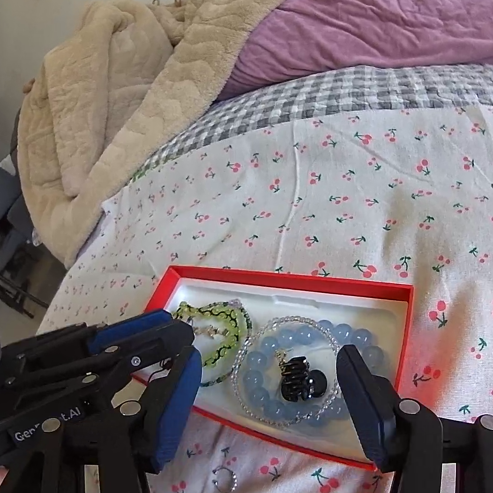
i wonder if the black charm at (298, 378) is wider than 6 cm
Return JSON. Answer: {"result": false}
